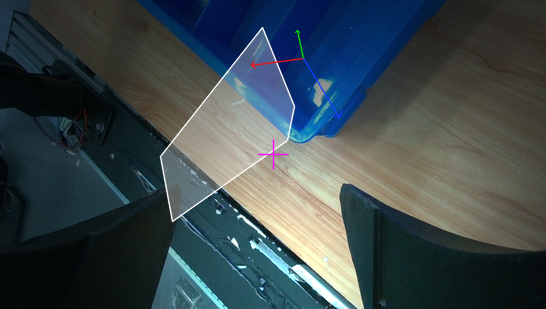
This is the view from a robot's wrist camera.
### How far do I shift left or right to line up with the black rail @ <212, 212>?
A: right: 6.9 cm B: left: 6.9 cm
B

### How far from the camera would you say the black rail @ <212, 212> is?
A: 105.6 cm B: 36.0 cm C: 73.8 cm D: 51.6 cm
B

